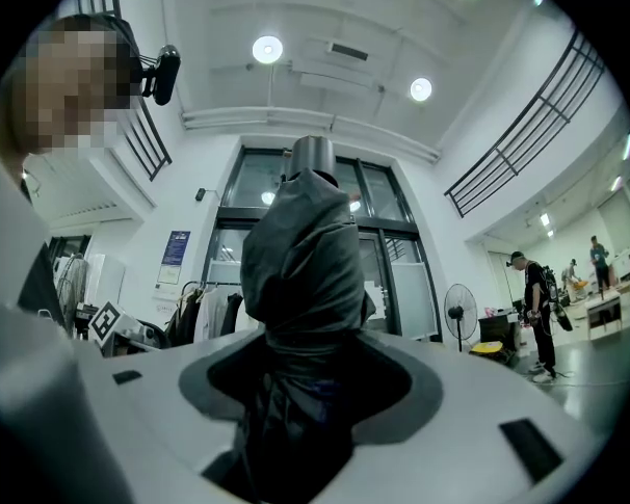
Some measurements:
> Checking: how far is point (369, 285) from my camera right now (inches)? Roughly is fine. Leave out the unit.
83
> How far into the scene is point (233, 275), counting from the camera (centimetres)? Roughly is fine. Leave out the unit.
180
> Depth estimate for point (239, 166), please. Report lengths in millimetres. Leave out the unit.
2568
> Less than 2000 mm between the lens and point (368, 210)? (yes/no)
no
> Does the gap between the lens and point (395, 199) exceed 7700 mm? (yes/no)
no
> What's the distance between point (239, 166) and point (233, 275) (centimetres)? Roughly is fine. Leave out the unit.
209
